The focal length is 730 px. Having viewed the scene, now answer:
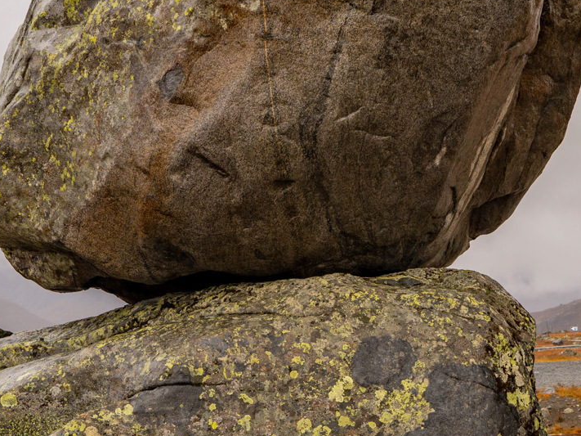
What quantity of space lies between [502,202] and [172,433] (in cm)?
742

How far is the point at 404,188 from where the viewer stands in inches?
355

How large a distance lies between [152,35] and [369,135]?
2.73 metres

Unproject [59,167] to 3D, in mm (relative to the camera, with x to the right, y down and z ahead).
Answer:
(-2909, -634, 9092)

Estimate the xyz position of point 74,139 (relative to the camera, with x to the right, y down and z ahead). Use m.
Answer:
(-2.65, -0.96, 8.89)

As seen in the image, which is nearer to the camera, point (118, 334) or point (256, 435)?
point (256, 435)

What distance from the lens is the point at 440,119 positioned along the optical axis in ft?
28.3

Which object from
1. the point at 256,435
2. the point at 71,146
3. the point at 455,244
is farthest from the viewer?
the point at 455,244

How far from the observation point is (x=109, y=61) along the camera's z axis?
8618 mm

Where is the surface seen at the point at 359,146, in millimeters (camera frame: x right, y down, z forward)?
(790, -829, 8458)

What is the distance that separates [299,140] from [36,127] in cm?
344

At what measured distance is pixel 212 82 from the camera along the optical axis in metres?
8.16

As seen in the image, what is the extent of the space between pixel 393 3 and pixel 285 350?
3929 millimetres

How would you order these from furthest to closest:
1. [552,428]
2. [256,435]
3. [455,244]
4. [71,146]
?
[552,428]
[455,244]
[71,146]
[256,435]

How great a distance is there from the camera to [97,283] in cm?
1044

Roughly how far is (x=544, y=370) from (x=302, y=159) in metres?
39.4

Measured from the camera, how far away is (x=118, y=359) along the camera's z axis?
818cm

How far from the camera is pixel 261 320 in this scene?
8193mm

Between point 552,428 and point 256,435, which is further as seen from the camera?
point 552,428

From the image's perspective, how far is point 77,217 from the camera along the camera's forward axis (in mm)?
9081

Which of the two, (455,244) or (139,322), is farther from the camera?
(455,244)

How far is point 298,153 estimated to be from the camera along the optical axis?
836 centimetres

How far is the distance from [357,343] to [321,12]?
3617mm
